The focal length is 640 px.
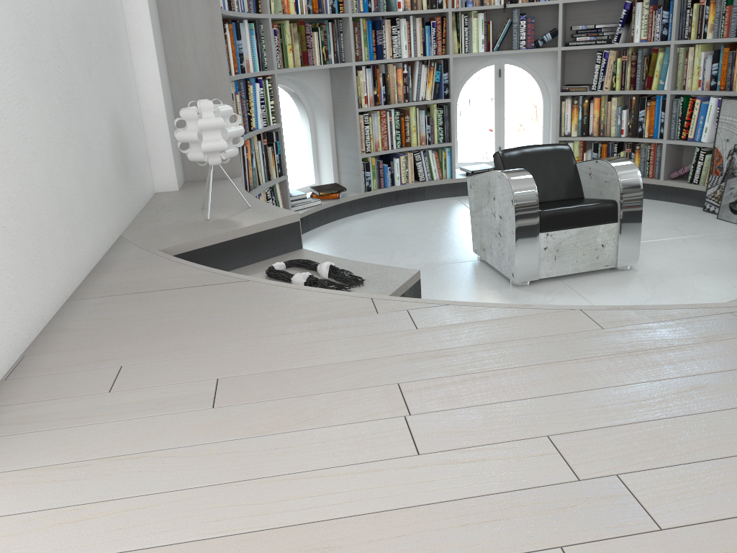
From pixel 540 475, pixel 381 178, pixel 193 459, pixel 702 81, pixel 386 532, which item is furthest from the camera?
pixel 381 178

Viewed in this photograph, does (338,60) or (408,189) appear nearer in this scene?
(338,60)

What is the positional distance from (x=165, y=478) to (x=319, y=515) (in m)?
0.31

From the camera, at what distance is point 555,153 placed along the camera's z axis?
164 inches

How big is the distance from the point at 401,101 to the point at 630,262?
261cm

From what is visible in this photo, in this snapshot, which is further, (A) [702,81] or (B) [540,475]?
(A) [702,81]

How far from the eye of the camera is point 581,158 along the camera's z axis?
18.9 ft

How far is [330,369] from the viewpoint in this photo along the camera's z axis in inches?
58.4

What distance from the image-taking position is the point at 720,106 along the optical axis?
4.76m

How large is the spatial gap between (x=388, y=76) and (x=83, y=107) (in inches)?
136

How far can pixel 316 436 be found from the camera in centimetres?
123

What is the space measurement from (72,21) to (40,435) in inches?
68.7

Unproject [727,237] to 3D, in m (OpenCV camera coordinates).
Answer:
(2.44, -0.13, 4.35)

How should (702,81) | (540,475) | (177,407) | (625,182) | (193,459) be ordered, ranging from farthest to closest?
(702,81)
(625,182)
(177,407)
(193,459)
(540,475)

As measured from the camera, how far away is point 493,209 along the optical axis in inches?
153

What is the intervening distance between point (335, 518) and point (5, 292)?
111 cm

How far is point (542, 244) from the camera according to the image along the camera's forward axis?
12.1 ft

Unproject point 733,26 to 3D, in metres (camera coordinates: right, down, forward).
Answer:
(2.65, -1.67, 4.62)

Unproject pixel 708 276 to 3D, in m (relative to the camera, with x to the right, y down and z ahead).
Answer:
(1.97, 0.11, 3.70)

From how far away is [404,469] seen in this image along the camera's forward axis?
44.0 inches

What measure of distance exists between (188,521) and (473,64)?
5.58 metres

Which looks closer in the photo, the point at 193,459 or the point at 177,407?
the point at 193,459

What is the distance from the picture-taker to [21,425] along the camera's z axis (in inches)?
52.8
